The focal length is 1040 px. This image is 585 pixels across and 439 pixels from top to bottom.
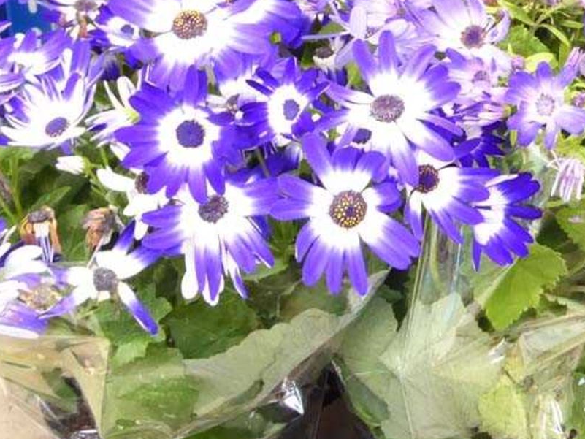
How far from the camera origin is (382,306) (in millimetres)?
534

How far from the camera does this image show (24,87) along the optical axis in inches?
18.7

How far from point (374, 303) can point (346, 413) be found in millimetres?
174

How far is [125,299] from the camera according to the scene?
1.48 feet

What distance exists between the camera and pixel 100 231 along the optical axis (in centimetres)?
45

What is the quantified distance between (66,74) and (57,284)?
93mm

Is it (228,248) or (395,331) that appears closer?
(228,248)

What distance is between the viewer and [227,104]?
1.45ft

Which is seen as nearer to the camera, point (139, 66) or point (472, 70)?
point (472, 70)

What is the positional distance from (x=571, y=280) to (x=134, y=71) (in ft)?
0.80

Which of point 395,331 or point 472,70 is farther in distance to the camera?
point 395,331

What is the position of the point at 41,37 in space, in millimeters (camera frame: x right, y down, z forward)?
(-126, -92, 530)

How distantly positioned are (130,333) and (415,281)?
0.14 metres

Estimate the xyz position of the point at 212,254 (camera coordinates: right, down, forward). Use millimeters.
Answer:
(-32, 14, 426)

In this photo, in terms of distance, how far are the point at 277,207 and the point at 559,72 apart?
131 millimetres

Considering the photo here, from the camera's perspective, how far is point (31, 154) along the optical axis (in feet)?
1.68

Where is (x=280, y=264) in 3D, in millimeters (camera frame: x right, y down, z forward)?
(-5, 20, 483)

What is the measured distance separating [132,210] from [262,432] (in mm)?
195

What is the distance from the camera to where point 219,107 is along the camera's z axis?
0.44 m

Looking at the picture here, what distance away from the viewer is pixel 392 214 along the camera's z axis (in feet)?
1.49

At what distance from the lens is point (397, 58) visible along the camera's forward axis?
42 centimetres
